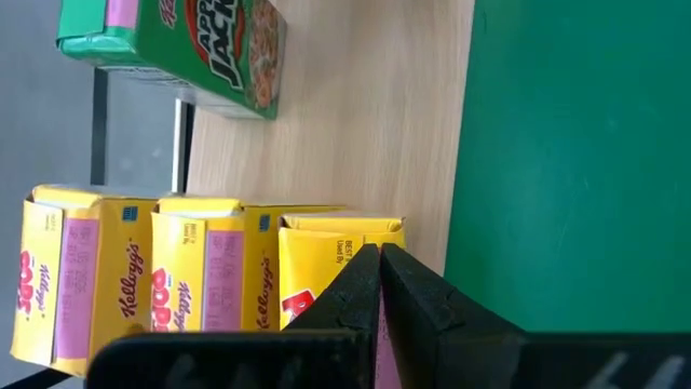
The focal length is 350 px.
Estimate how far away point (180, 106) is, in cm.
30.3
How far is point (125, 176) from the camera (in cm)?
136.3
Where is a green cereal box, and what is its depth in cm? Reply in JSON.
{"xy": [200, 47], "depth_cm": 16.8}
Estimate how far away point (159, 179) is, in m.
1.323
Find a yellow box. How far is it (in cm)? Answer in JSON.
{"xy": [322, 238], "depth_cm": 11.6}
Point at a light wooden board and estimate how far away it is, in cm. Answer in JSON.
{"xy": [356, 149], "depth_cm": 23.5}
